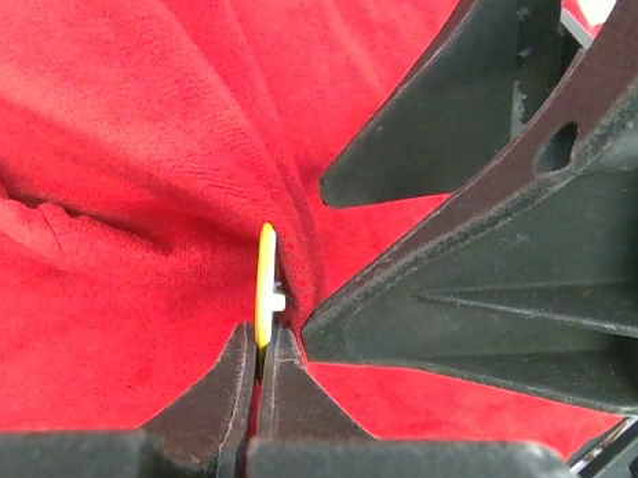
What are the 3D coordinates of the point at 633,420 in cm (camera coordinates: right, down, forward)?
(22.1, 12.8, 38.1)

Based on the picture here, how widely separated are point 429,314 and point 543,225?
1.28 inches

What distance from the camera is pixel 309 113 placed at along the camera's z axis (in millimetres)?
266

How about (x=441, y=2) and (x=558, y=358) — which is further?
(x=441, y=2)

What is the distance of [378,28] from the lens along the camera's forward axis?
0.931 ft

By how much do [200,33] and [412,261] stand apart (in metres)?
0.13

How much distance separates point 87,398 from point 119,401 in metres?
0.01

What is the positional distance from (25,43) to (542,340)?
16.2cm

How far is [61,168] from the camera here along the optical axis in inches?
7.30

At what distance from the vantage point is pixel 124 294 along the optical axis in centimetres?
20.1

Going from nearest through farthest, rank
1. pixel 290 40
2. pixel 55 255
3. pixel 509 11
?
pixel 509 11 < pixel 55 255 < pixel 290 40

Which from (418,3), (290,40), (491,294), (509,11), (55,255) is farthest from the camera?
(418,3)

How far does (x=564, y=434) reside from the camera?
0.32 meters

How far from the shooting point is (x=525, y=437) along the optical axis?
312 millimetres

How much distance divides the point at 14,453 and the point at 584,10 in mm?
399

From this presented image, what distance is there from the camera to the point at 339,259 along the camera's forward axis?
0.27 meters

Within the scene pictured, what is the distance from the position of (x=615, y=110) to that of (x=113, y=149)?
0.439ft

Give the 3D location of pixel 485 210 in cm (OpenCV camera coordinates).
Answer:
(3.1, -0.5, 10.3)

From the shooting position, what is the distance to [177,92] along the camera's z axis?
0.523ft

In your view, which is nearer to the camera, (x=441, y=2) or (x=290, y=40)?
(x=290, y=40)

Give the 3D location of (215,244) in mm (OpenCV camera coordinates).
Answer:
(-38, 2, 197)

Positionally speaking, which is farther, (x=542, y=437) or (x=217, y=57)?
(x=542, y=437)

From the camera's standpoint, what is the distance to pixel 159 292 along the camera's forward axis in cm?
20.3
